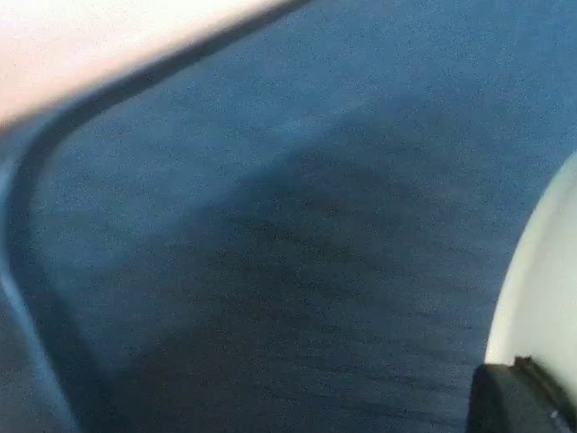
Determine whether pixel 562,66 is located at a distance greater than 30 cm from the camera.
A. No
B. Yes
A.
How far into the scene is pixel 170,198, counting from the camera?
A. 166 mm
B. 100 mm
A.
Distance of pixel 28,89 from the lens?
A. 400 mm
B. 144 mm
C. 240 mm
B.
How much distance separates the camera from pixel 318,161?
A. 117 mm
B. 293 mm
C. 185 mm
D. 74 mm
C.
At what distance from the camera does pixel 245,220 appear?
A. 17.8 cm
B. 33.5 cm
A.
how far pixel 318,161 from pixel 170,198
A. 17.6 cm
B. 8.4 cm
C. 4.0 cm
C.
